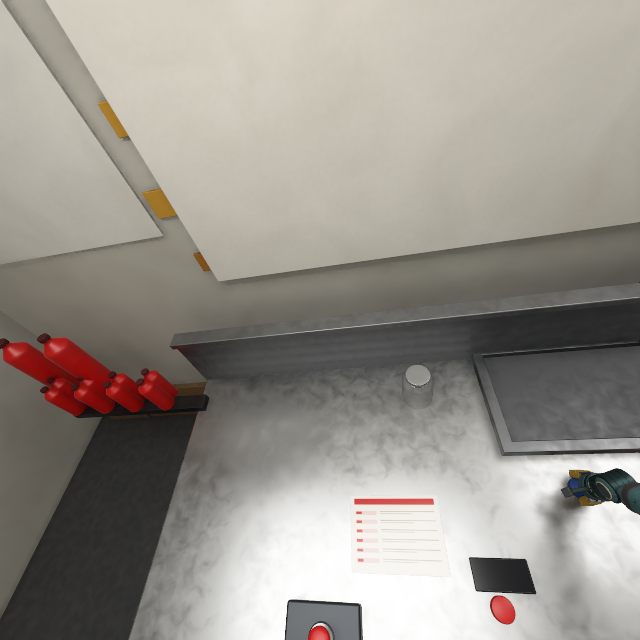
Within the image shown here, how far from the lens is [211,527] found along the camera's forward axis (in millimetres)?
1181

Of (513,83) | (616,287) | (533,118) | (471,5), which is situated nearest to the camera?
(471,5)

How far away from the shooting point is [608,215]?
109.3 cm

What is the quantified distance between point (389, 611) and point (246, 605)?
448 mm

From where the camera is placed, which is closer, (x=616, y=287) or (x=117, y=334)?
(x=616, y=287)

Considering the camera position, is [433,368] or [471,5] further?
[433,368]

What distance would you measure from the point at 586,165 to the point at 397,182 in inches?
22.26

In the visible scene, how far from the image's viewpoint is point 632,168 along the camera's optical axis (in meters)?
0.973

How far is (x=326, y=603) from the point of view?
0.934 meters

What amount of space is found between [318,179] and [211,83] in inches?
15.08

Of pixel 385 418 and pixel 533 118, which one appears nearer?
pixel 533 118

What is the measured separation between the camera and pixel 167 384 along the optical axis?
149.6 centimetres

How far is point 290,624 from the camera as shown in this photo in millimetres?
921

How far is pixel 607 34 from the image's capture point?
74.7 cm

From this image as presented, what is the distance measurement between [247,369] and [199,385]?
82.3 cm

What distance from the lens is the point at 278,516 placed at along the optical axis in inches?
45.57

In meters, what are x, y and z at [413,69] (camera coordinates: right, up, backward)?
(0.238, 0.638, -0.812)

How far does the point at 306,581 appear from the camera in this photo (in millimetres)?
1020

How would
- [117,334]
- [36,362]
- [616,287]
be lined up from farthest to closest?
[117,334] → [36,362] → [616,287]

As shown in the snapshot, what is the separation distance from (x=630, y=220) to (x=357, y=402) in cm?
118.4

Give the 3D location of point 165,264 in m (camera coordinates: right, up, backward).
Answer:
(-0.674, 0.242, -1.390)

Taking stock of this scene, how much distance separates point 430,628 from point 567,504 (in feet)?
1.840

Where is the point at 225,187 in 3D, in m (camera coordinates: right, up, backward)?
(-0.318, 0.446, -1.073)
